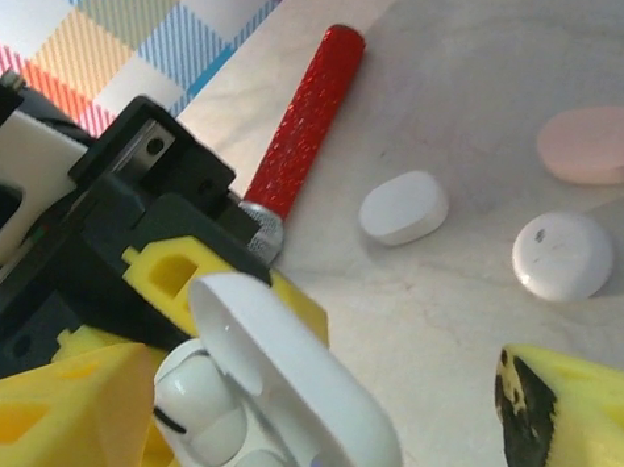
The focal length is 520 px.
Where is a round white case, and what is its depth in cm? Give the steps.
Position in the image: (562, 255)
Endpoints: (563, 212), (563, 301)
Span in pixels = 301 - 212 = 89 px
Physical span ≈ 4.7 cm
Depth = focal length * physical span / span in pixels = 520 * 4.7 / 89 = 27.5 cm
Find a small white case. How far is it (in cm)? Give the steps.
Position in the image: (402, 207)
Endpoints: (362, 230), (442, 190)
Span in pixels = sqrt((442 - 362)^2 + (230 - 190)^2) = 89 px
Physical span ≈ 6.0 cm
Depth = focal length * physical span / span in pixels = 520 * 6.0 / 89 = 35.1 cm
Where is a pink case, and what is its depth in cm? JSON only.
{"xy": [598, 144], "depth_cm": 27.8}
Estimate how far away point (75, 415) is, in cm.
6.6
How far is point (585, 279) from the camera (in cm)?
25.8
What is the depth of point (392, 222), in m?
0.339
